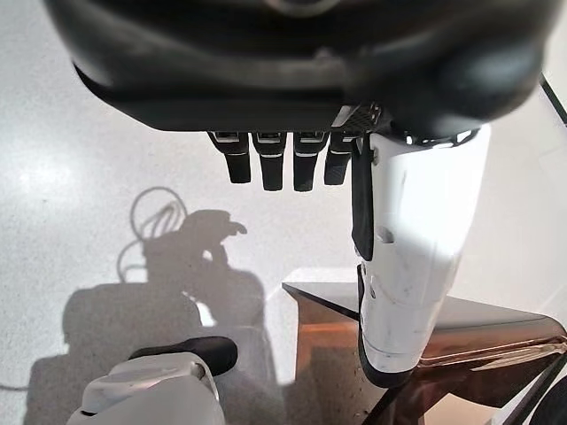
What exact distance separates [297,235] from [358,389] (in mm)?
356

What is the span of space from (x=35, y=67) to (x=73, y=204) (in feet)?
0.959

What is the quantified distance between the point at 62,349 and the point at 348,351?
0.533 meters

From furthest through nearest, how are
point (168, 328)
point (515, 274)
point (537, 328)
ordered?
1. point (515, 274)
2. point (168, 328)
3. point (537, 328)

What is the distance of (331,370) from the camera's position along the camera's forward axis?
1.996ft

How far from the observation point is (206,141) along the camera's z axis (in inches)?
25.42

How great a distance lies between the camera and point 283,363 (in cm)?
57.9

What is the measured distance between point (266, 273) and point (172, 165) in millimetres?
302

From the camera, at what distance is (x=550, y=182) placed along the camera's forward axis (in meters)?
1.066

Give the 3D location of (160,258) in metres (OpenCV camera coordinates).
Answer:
(-0.248, 0.095, 0.550)

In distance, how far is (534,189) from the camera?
3.328ft

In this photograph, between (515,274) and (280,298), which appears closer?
(280,298)

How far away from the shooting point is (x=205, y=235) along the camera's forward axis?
59.1cm

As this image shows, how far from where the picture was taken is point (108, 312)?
0.501 meters

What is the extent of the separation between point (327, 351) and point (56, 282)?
0.524 metres

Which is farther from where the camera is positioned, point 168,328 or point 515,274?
point 515,274

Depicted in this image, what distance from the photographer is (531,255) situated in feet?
3.042

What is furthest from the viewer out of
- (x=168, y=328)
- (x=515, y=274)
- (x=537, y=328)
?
(x=515, y=274)

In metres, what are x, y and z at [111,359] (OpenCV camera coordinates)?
(-0.303, 0.255, 0.485)

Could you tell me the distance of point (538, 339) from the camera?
365 millimetres

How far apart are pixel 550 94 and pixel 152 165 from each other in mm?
1585

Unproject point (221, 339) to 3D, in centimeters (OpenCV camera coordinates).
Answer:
(-13.2, 24.7, 54.3)

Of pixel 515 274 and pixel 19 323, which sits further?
pixel 515 274
